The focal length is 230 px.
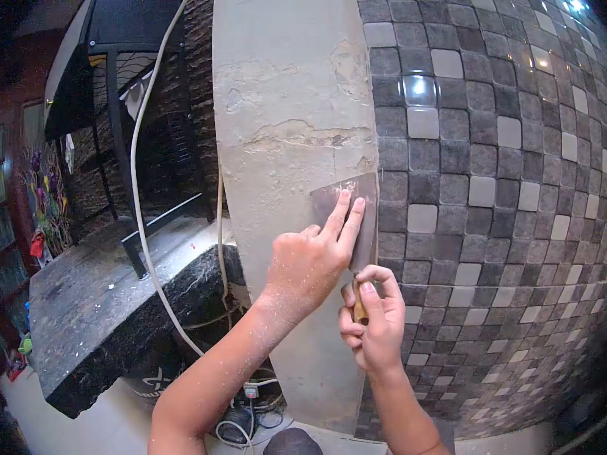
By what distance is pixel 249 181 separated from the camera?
365 millimetres

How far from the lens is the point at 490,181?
0.220 metres

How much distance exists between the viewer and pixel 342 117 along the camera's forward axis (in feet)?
0.911

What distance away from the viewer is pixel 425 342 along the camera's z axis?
339 mm

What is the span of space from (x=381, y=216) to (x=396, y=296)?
0.350 ft

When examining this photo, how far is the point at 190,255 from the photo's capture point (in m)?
0.420

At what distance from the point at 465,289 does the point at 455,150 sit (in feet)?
0.672

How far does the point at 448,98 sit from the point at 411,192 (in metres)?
0.132

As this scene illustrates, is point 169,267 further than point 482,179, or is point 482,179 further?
point 169,267

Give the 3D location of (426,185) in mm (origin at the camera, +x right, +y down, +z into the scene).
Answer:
(153, -53, 259)

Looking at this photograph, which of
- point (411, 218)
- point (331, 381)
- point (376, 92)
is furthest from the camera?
point (331, 381)

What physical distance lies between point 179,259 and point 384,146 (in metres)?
0.410

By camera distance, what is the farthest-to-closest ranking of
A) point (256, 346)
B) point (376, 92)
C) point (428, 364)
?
point (428, 364) → point (376, 92) → point (256, 346)

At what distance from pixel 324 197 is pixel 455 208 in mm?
180

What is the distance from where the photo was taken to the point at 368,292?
252mm

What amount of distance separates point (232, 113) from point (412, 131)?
0.269 metres

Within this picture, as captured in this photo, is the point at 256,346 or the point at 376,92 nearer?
the point at 256,346

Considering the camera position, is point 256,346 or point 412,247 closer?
point 256,346

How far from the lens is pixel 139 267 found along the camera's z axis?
362 millimetres

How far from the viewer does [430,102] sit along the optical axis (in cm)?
22.0

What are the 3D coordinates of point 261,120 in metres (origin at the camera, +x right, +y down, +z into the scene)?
(-0.063, -0.160, 0.319)

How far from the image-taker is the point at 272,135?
32.3 cm

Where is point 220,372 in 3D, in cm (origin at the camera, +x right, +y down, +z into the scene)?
(-8.9, 15.4, 20.2)
